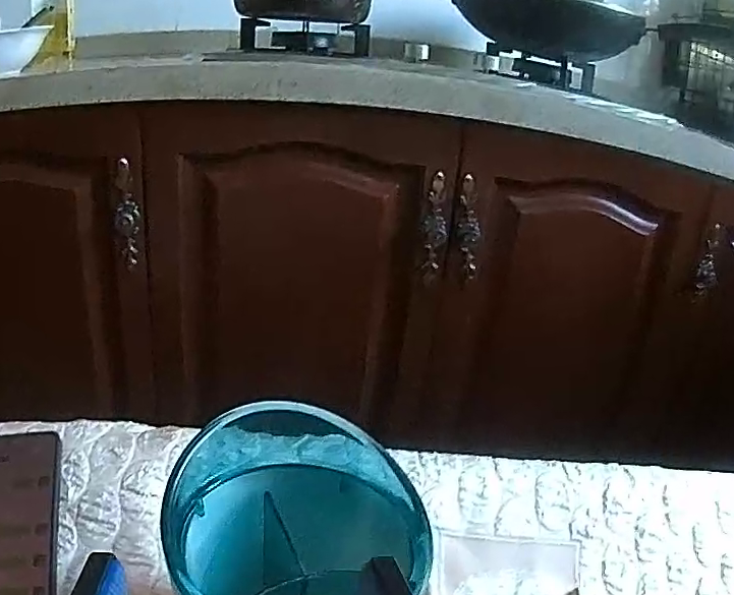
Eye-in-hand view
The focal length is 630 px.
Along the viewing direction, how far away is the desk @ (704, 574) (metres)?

0.39 metres

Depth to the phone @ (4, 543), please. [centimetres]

32 centimetres

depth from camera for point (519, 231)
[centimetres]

85 centimetres

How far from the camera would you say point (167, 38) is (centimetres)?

117 centimetres

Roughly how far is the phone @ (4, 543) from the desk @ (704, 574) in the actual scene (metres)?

0.50 metres

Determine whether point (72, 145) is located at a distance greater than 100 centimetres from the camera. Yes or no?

no

